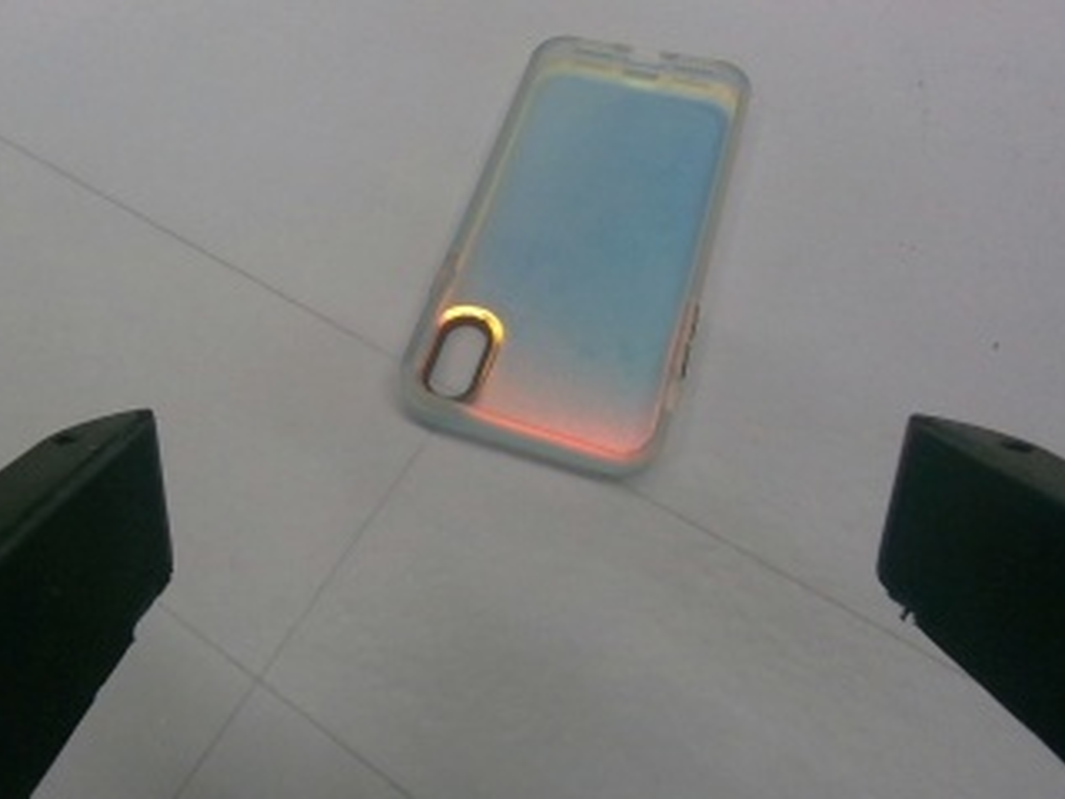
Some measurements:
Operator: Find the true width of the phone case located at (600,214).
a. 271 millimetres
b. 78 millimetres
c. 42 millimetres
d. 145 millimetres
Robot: b. 78 millimetres
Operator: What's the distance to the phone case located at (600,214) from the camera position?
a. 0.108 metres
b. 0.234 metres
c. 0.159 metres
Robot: b. 0.234 metres
